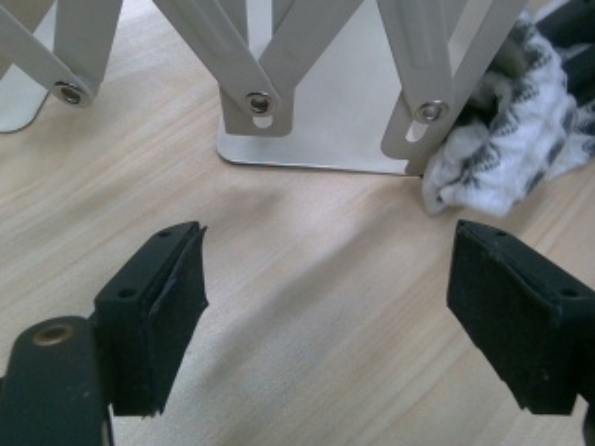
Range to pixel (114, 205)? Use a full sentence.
Pixel (114, 205) has a depth from the camera of 153 millimetres.
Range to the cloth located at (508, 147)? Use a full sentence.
The cloth located at (508, 147) has a depth from the camera of 128 millimetres.
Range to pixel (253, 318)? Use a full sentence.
Pixel (253, 318) has a depth from the camera of 137 millimetres.
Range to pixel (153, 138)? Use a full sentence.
Pixel (153, 138) has a depth from the camera of 169 millimetres.
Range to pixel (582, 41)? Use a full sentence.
Pixel (582, 41) has a depth from the camera of 164 millimetres.
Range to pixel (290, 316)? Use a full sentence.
Pixel (290, 316) has a depth from the camera of 139 millimetres.
